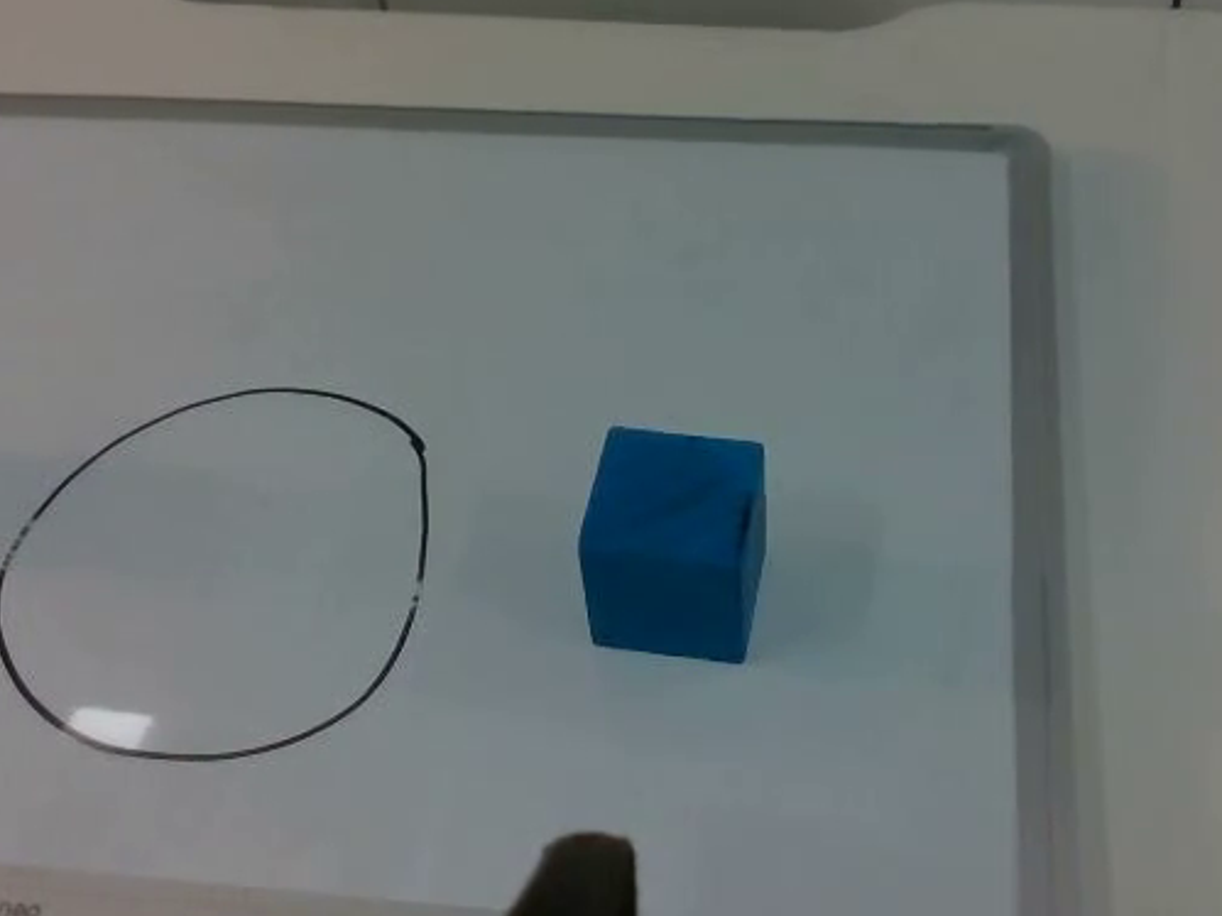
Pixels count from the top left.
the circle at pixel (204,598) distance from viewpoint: 19 inches.
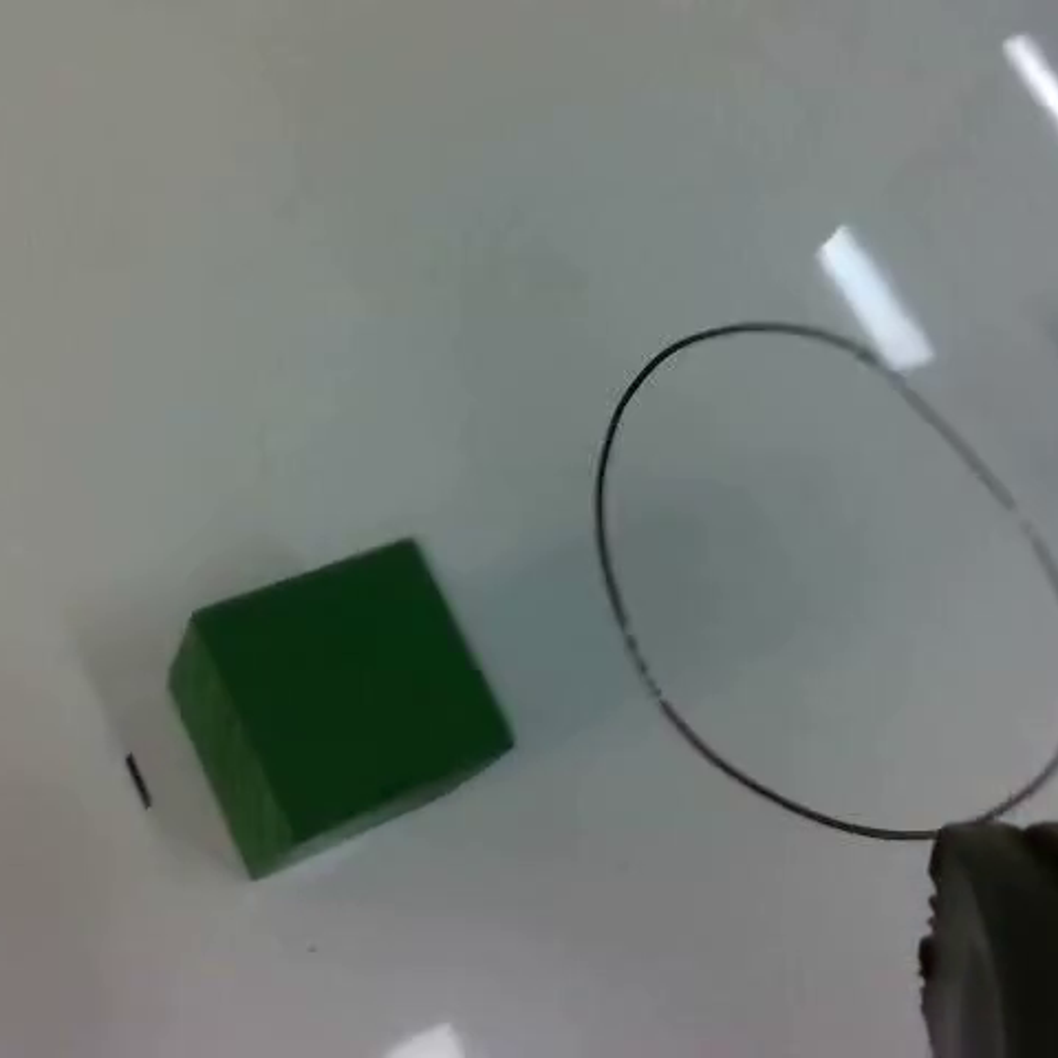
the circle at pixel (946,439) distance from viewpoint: 16 inches.
